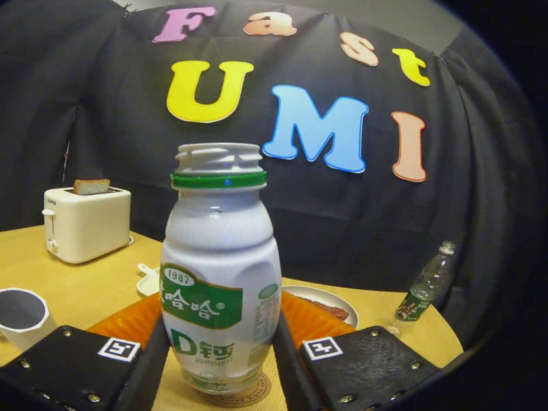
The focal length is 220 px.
How far is point [408, 184] located from point [261, 324] (m)? Reply in plain English. The straight-line distance between point [408, 184] and point [261, 324] is 0.833 m.
Report the depth value at point [35, 207]. (in m) Reply in plain English. The camera is separated from point [35, 207] by 0.589 m.
What is the Euclidean distance between point [110, 72] and point [220, 92] (m)? Reply in plain English. Taking depth into account, point [110, 72] and point [220, 92] are 0.668 m apart.
